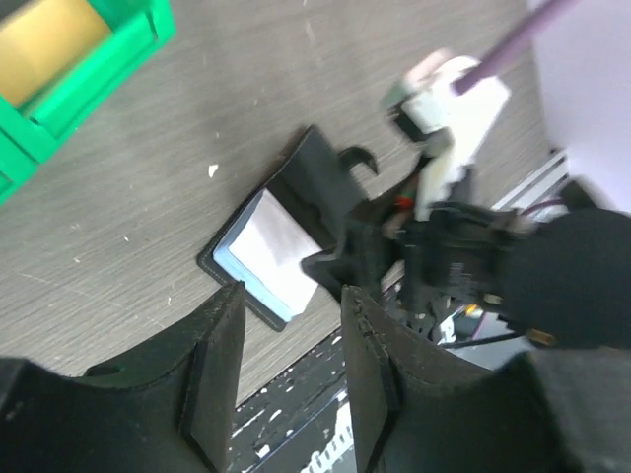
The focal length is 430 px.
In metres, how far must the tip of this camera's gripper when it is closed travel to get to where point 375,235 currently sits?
0.088

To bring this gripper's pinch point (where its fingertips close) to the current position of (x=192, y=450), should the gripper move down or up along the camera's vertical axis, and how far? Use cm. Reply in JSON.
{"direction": "down", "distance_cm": 2.0}

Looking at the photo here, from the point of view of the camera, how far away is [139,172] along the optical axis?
0.295 meters

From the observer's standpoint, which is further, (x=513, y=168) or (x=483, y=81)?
(x=513, y=168)

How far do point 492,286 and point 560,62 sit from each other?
0.520 m

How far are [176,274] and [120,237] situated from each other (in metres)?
0.050

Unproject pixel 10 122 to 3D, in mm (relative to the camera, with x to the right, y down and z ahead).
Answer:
(-138, -52, 186)

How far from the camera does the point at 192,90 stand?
313 mm

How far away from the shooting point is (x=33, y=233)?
0.259 m

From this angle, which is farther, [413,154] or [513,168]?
[513,168]

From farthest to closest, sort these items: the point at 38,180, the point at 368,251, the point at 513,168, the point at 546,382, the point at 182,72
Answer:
the point at 513,168, the point at 182,72, the point at 38,180, the point at 368,251, the point at 546,382

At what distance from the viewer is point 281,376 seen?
388 millimetres

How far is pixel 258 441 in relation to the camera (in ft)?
1.243

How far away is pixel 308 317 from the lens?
40.0 centimetres

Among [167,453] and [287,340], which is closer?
[167,453]

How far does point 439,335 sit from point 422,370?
475 millimetres

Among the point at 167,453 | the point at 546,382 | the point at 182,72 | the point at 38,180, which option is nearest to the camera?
the point at 546,382

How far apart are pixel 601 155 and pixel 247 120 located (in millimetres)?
544

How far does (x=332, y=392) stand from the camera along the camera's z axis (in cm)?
42.7

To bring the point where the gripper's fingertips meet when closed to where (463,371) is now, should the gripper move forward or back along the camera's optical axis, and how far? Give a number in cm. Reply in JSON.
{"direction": "back", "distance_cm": 7.8}

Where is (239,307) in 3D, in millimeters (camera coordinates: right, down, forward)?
(-23, 22, 129)

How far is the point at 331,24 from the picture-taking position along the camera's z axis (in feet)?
1.262

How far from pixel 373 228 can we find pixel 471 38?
39.9cm

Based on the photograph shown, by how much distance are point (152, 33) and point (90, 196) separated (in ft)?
0.368

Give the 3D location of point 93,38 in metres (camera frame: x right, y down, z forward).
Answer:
(-0.141, -0.125, 0.262)

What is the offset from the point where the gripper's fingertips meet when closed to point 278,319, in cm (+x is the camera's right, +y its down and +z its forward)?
(-2.4, 5.4, 22.3)

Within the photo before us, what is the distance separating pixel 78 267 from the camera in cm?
27.7
